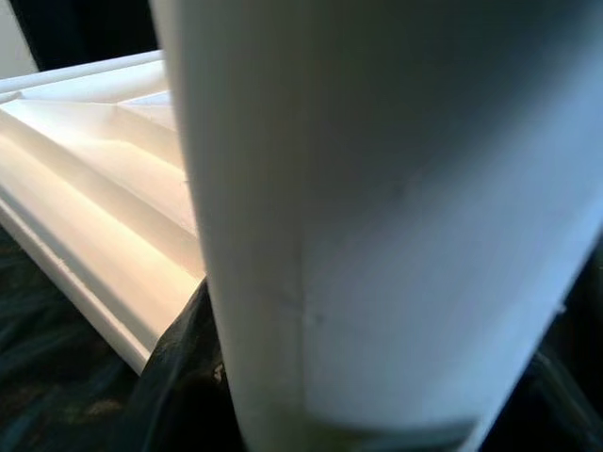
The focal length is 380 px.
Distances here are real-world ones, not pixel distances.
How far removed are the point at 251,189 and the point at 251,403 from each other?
0.035 metres

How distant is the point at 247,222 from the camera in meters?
0.053

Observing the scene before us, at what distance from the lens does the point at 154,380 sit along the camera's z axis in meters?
0.058

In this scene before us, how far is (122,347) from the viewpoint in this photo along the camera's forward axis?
11.7cm

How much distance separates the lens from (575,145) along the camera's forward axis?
1.89 inches

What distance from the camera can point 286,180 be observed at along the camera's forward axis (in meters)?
0.047

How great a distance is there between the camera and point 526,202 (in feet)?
0.163

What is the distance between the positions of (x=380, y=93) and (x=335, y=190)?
0.040 ft

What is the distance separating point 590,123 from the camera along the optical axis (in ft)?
0.153

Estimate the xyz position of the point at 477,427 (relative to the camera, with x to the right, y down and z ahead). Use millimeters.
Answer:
(29, 33, 62)

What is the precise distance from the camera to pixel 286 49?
0.040m

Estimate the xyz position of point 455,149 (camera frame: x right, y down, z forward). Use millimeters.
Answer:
(17, -8, 43)

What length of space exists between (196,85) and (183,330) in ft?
0.131

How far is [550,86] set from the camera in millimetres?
42

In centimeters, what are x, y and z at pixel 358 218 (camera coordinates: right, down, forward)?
(0.7, 0.0, 4.7)

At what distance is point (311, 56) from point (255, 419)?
0.179 ft

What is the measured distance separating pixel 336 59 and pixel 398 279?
0.028m

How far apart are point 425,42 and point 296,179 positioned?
20 millimetres
